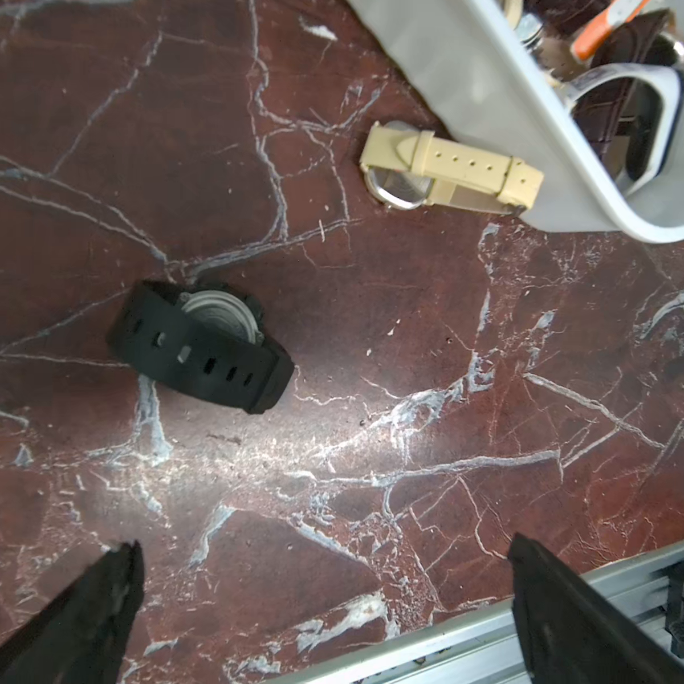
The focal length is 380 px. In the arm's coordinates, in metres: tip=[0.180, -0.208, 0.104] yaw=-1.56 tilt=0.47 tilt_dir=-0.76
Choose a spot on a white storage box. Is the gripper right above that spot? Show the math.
White storage box: at (460, 77)
Spot straight below the gripper: (258, 426)
Offset right in the picture ≈ 0.075 m
Offset up in the picture ≈ 0.138 m
Picture right, in the arm's axes = (cos(yaw), sin(yaw)) = (cos(-1.56), sin(-1.56)) = (0.011, -1.000)
Picture up, in the arm's axes = (-sin(yaw), cos(yaw)) = (1.000, 0.011)
Move = offset right * picture right + offset up * picture up = 0.075 * (0.011, -1.000) + 0.138 * (1.000, 0.011) = (0.139, -0.073) m
New position = tip + move = (0.180, -0.208) + (0.139, -0.073) = (0.319, -0.281) m
Length of the move = sqrt(0.139^2 + (-0.073)^2) = 0.157 m
Lined up (within 0.02 m)? 0.157 >= 0.02, so no
